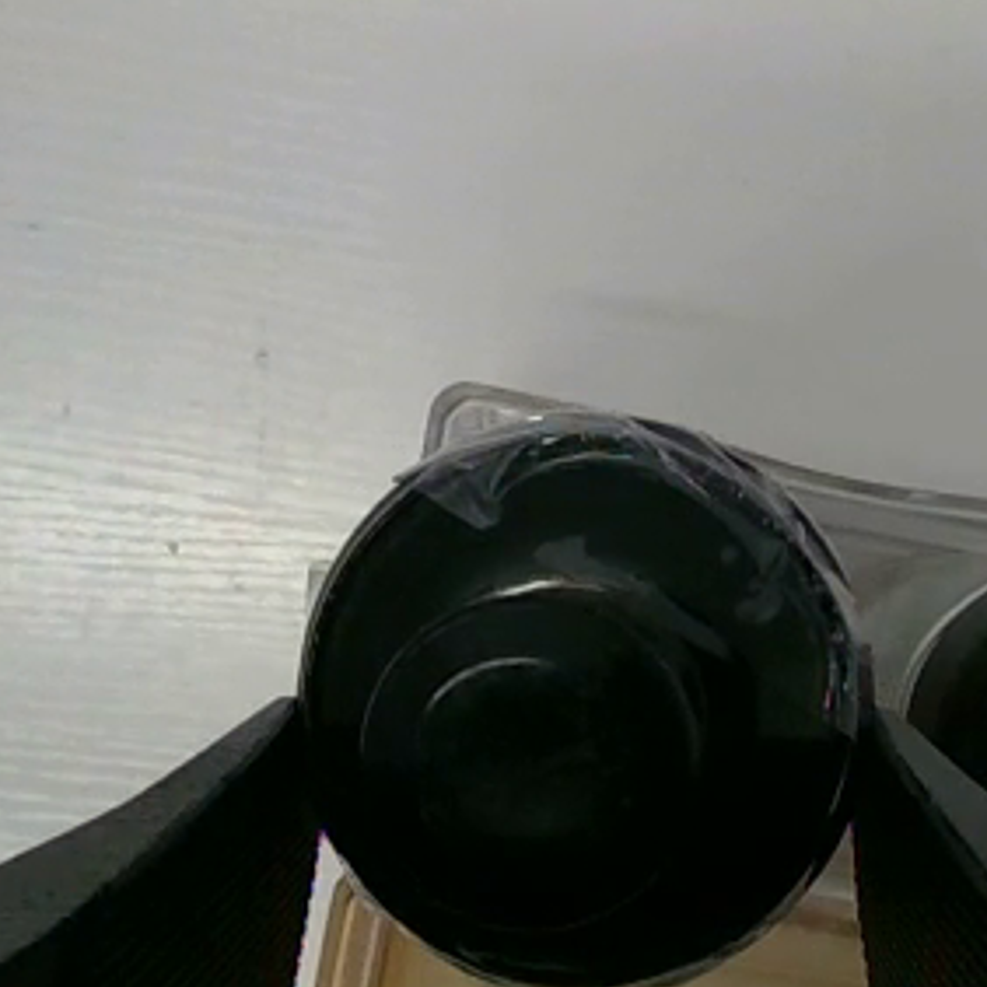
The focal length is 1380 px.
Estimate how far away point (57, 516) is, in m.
0.28
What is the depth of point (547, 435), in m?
0.13
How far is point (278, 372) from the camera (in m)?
0.28
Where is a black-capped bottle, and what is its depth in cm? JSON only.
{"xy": [579, 701], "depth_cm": 12.1}
